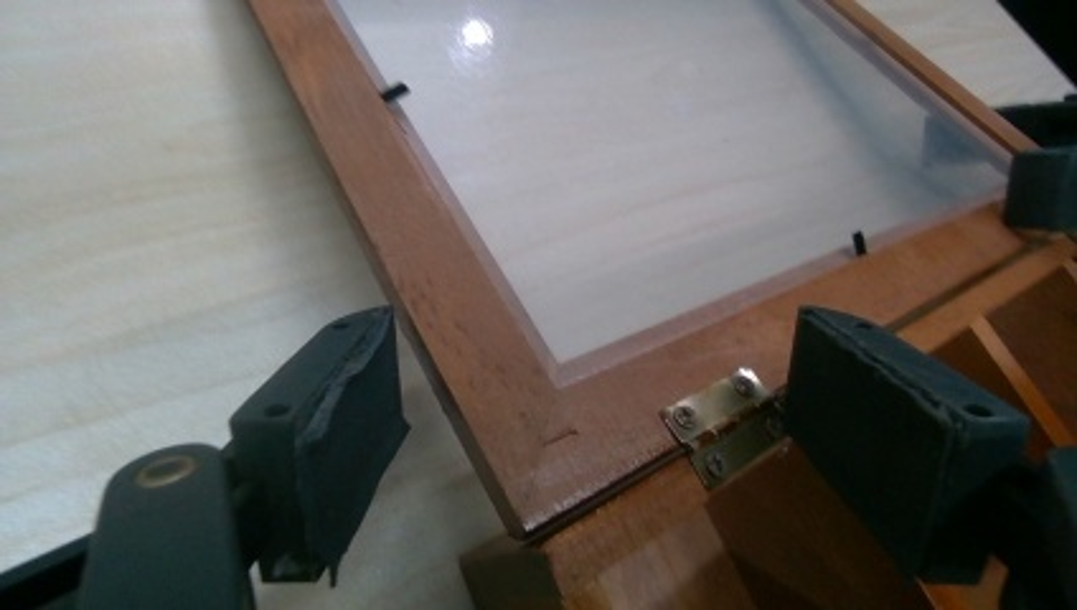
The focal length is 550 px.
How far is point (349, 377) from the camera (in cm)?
7.4
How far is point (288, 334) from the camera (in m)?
0.128
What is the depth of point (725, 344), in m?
0.097
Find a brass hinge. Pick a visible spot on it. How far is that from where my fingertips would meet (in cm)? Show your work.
Where the fingertips would meet: pixel (585, 342), depth ≈ 11.4 cm
Brass hinge: pixel (722, 423), depth ≈ 8.5 cm
Ahead = object depth − fingertip depth = 8.5 − 11.4 = -2.9 cm
Right of the fingertips ≈ 1.9 cm
Down from the fingertips ≈ 1.1 cm
Total distance = √(ahead² + right² + down²) = √((-2.9)² + 1.9² + 1.1²) = 3.6 cm
